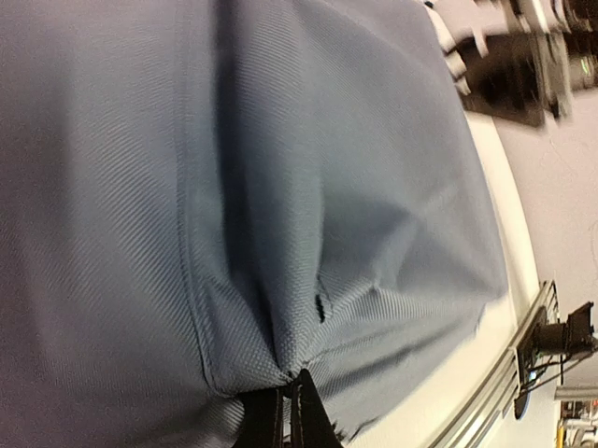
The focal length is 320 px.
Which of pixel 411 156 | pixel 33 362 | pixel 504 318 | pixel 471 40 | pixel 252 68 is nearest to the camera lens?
pixel 33 362

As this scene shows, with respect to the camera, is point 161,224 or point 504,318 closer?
point 161,224

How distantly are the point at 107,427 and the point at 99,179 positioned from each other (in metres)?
0.087

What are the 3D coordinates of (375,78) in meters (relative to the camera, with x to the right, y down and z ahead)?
(0.043, -0.071, 0.147)

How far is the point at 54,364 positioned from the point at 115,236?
0.049 m

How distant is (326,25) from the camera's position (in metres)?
0.138

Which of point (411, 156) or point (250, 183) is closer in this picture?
point (250, 183)

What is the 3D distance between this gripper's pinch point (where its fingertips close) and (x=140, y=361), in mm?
49

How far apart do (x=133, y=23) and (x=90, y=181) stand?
0.071m

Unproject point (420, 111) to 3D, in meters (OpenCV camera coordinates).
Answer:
(0.071, -0.058, 0.158)

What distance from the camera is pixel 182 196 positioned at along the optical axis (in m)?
0.102

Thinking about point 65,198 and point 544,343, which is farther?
point 544,343

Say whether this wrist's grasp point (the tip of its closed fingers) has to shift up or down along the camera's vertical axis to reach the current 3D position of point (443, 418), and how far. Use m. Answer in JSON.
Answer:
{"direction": "down", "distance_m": 0.178}

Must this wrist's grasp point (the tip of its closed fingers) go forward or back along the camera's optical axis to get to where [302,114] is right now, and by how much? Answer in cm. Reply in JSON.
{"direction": "forward", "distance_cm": 3.2}

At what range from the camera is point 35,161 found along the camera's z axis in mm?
83

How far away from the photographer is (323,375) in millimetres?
121

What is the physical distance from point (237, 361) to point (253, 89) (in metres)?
0.100

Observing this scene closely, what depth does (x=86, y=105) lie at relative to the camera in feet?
0.304

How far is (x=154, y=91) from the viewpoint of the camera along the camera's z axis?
10.5cm

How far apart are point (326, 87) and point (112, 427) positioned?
0.533 feet

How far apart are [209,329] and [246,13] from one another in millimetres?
134

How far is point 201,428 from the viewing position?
9.0 cm

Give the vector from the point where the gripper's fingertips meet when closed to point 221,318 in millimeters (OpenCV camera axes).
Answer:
(-22, -21, 0)

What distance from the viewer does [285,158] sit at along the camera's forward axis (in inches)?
4.53

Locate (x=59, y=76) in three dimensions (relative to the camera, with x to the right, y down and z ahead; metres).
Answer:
(-0.087, -0.054, 0.089)

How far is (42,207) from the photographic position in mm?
82

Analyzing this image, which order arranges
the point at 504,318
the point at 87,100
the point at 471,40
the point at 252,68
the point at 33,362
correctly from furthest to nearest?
the point at 504,318 → the point at 471,40 → the point at 252,68 → the point at 87,100 → the point at 33,362
